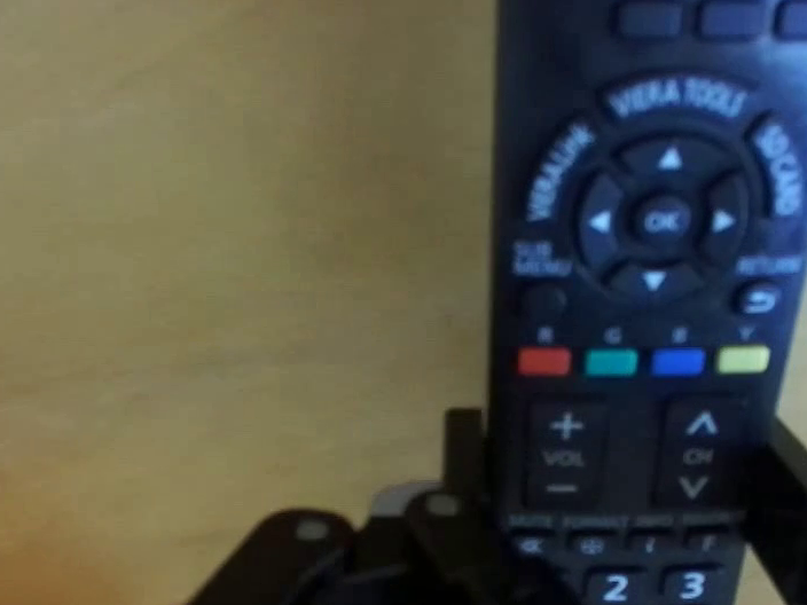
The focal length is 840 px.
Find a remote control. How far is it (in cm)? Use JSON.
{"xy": [676, 62], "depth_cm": 11.3}
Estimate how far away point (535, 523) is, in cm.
14.8
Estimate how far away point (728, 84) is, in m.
0.11
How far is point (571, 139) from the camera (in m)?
0.12
